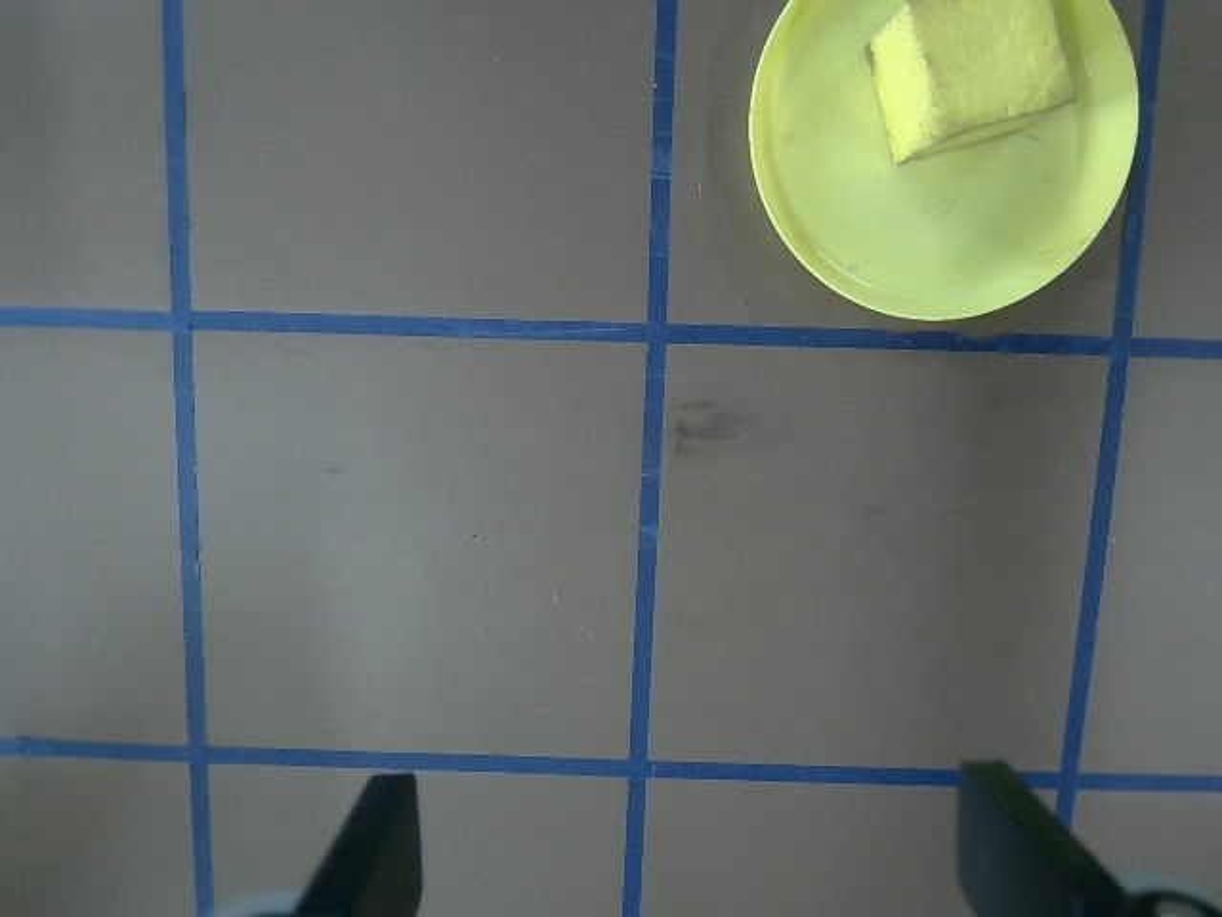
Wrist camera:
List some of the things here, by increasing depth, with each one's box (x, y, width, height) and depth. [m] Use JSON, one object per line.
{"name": "yellow sponge", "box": [869, 0, 206, 162], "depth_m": 0.371}
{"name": "yellow plate", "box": [748, 0, 390, 321], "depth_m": 0.437}

